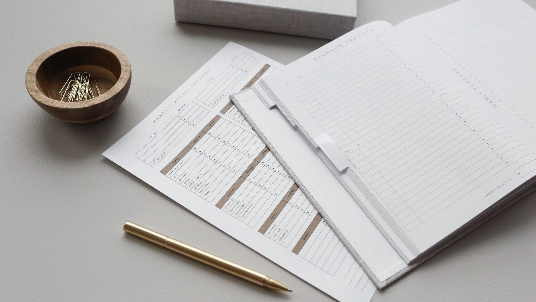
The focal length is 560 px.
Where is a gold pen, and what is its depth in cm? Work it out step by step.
Position in the image: (203, 257)
Edge pixels: (122, 226), (291, 290)
Size in the image = sqrt((291 - 122)**2 + (290 - 226)**2) = 181 px
True size ~ 13.6 cm
Distance = focal length * true size / size in the image = 560 * 13.6 / 181 = 42.1 cm
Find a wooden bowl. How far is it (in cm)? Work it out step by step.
Position in the image: (79, 61)
Edge pixels: (26, 83), (129, 75)
Size in the image = sqrt((129 - 26)**2 + (83 - 75)**2) = 103 px
True size ~ 8.9 cm
Distance = focal length * true size / size in the image = 560 * 8.9 / 103 = 48.4 cm
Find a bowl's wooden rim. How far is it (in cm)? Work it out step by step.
Position in the image: (81, 103)
Edge pixels: (26, 84), (129, 68)
Size in the image = sqrt((129 - 26)**2 + (84 - 68)**2) = 104 px
True size ~ 8.5 cm
Distance = focal length * true size / size in the image = 560 * 8.5 / 104 = 45.8 cm
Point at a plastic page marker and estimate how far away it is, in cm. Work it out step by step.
Position in the image: (332, 151)
Edge pixels: (318, 135), (346, 168)
Size in the image = sqrt((346 - 318)**2 + (168 - 135)**2) = 43 px
True size ~ 3.6 cm
Distance = focal length * true size / size in the image = 560 * 3.6 / 43 = 46.9 cm
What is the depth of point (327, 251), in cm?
42.7
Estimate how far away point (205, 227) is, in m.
0.438
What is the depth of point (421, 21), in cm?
55.8
